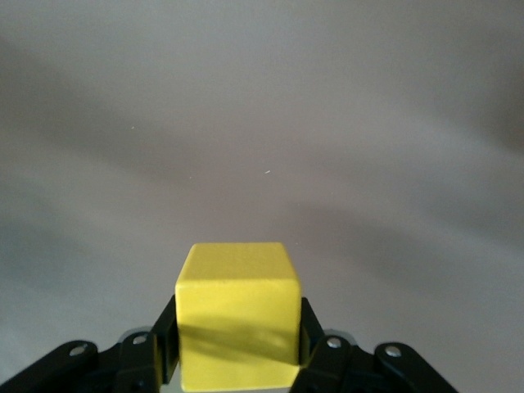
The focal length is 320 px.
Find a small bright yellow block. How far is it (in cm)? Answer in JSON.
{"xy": [237, 290], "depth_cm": 12.7}
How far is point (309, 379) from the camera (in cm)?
8.9
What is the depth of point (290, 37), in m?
0.323
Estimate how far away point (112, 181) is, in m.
0.409
